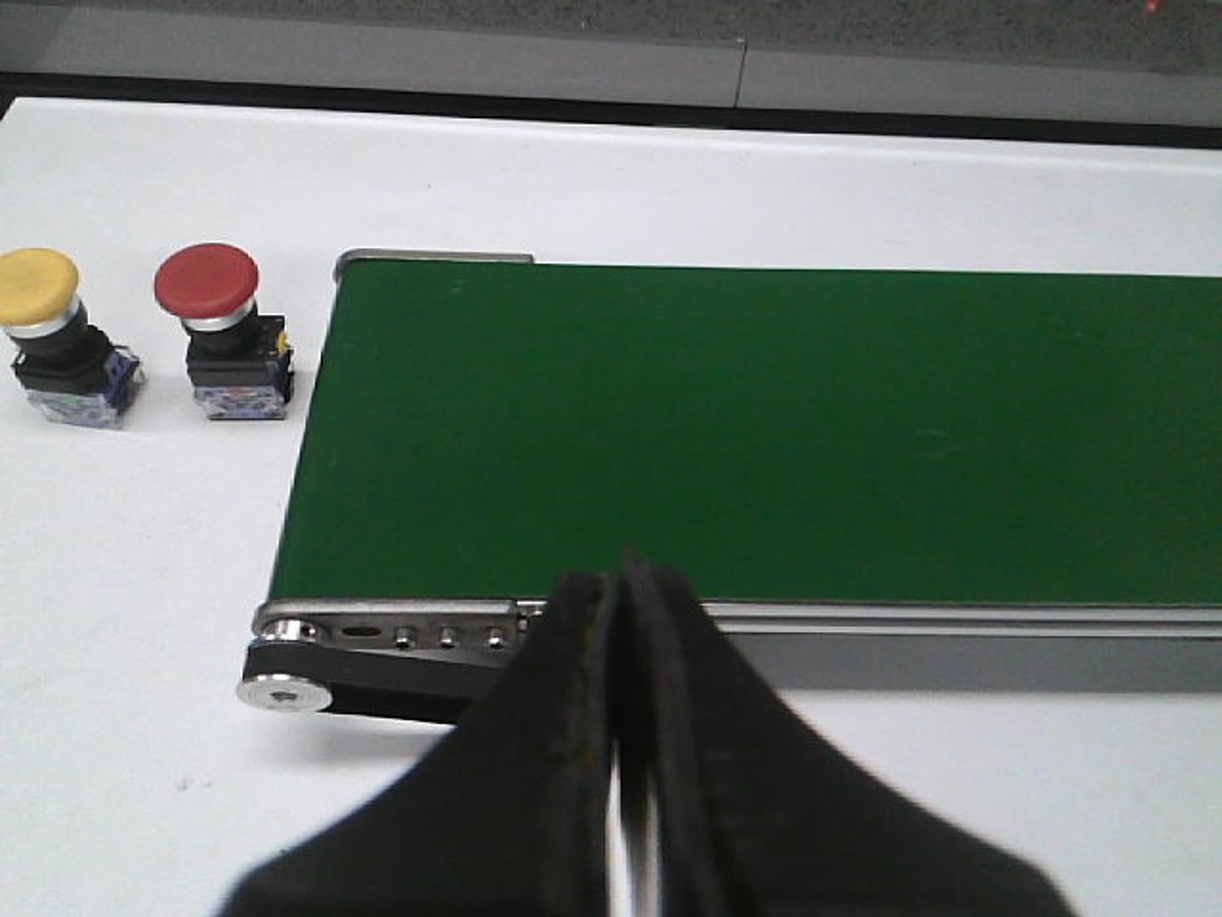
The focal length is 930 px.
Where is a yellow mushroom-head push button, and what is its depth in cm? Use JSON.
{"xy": [83, 381], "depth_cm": 38.6}
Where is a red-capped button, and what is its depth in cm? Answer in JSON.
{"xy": [205, 281], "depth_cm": 36.1}
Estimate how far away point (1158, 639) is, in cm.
31.5
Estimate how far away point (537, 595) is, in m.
0.295
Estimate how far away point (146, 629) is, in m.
0.355
